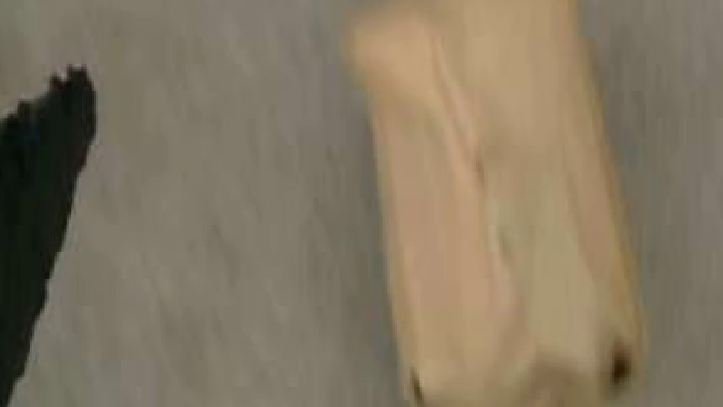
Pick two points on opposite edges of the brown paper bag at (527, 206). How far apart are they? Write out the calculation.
Actual size ≈ 8.8 cm
Edges: (384, 233), (621, 190)
Apparent size = √((621 − 384)² + (233 − 190)²) = 241 px
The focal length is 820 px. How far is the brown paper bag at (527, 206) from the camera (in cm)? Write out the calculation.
Depth = focal length × actual size ÷ apparent size = 820 × 8.8 ÷ 241 = 29.9 cm
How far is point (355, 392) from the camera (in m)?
0.358
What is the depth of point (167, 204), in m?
0.374
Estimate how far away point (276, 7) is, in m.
0.394
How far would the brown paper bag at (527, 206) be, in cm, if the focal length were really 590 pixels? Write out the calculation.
Depth = focal length × actual size ÷ apparent size = 590 × 8.8 ÷ 241 = 21.5 cm
